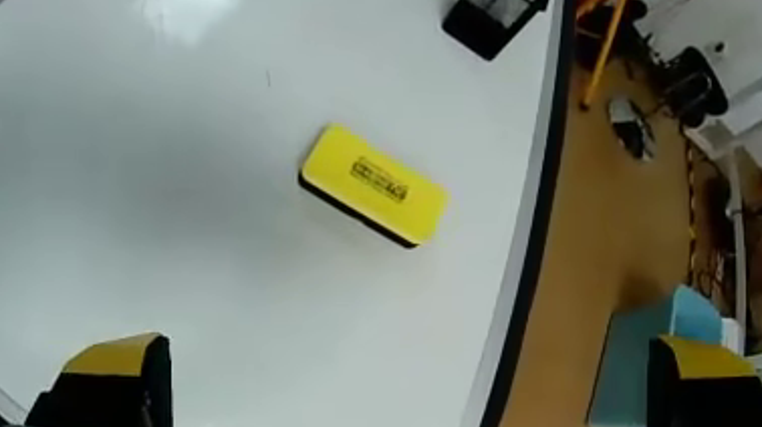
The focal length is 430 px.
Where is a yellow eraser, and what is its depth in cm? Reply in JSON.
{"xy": [347, 172], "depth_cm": 31.0}
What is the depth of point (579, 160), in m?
1.70
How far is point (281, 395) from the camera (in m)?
0.24
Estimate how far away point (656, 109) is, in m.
1.99
